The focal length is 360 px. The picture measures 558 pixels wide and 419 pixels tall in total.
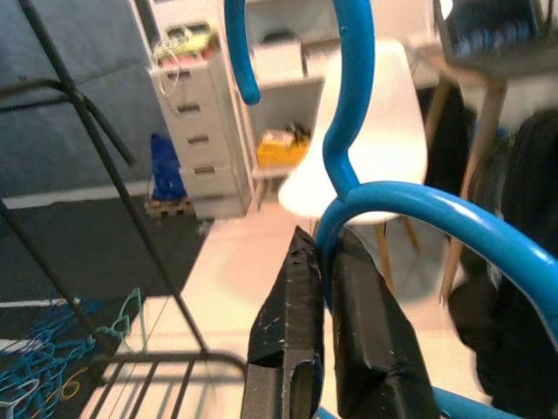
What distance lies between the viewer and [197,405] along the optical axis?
905 millimetres

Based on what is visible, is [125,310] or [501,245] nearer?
[501,245]

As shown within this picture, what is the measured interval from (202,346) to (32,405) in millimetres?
522

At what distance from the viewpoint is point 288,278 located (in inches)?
3.13

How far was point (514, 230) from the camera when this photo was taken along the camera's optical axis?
6.4 centimetres

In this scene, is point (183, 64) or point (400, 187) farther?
point (183, 64)

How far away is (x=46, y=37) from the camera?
59.0 centimetres

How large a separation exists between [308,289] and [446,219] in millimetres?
31

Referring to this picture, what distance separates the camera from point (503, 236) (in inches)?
2.50

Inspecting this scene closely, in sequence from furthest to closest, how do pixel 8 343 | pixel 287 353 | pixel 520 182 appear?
1. pixel 8 343
2. pixel 520 182
3. pixel 287 353

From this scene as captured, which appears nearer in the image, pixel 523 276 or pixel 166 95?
pixel 523 276

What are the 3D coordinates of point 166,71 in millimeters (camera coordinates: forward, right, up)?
(1350, -450, 527)

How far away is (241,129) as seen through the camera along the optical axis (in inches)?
61.94

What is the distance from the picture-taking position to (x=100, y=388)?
99.1 cm

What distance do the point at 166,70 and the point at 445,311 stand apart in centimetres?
127.3

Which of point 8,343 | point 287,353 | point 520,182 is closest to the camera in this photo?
point 287,353

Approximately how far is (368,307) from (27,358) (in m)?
1.375

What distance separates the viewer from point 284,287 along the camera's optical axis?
0.077m

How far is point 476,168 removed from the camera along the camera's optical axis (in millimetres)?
1049

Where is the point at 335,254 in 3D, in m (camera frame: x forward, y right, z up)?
(0.089, 0.013, -0.011)

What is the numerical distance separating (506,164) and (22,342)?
4.927 ft

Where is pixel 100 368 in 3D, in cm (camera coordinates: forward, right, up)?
(99.8, -52.0, -45.5)

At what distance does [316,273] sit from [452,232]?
0.100 feet
